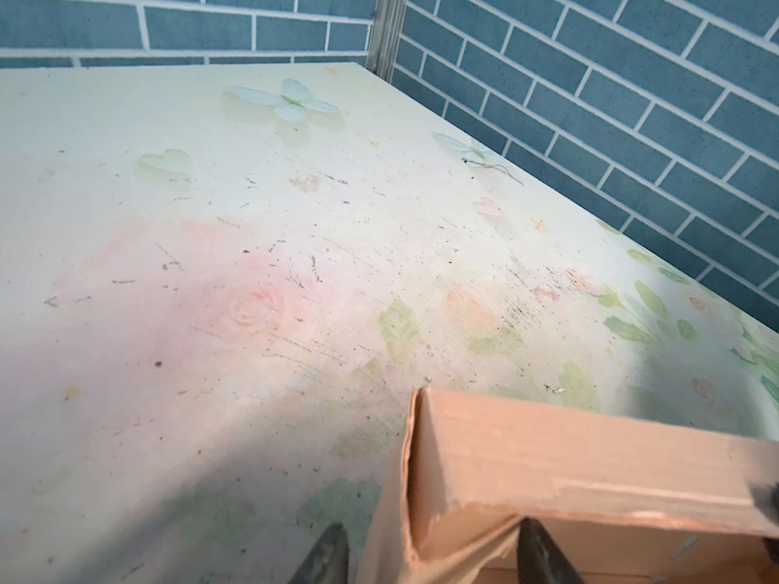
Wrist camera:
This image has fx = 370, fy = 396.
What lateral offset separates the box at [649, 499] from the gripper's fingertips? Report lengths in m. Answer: Something like 0.055 m to the right.
